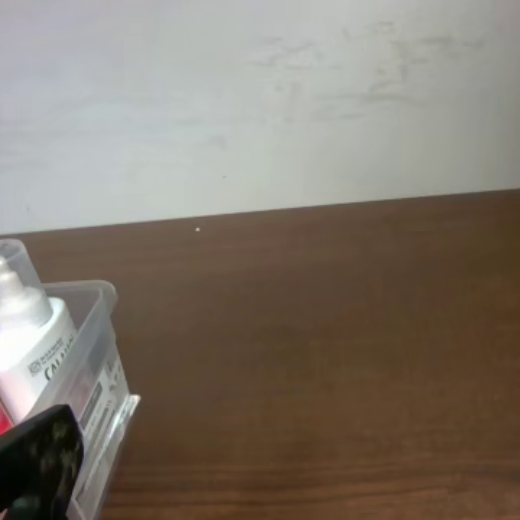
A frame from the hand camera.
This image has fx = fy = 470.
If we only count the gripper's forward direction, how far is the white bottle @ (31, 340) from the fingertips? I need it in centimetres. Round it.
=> Close to 13 centimetres.
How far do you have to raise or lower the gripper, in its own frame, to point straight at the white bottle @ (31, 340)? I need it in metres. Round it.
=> Move the gripper 0.07 metres down.
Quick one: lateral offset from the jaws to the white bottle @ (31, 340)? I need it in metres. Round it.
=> About 0.15 metres to the left, I think.
